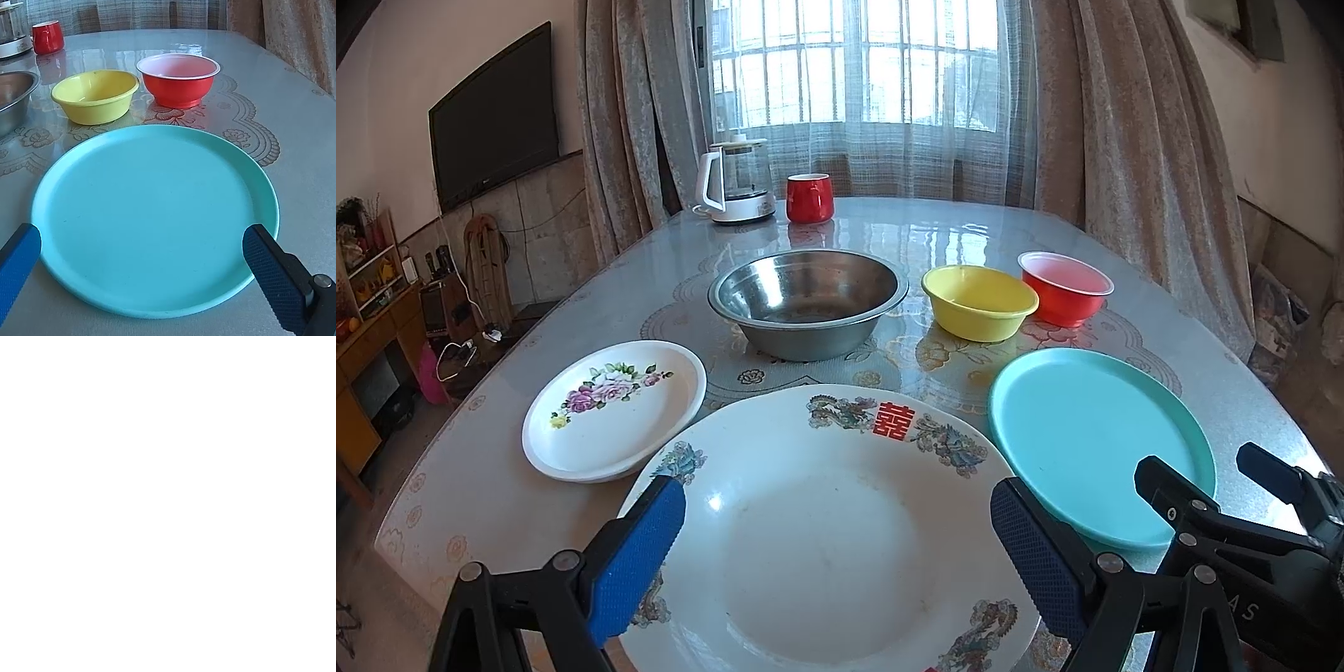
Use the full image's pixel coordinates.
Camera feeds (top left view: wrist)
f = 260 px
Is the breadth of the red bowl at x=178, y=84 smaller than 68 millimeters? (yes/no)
no
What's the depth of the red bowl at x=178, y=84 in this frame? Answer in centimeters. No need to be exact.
31 centimeters
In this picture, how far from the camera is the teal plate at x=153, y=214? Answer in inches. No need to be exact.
8 inches
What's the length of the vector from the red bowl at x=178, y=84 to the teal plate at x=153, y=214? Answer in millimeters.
172 millimeters
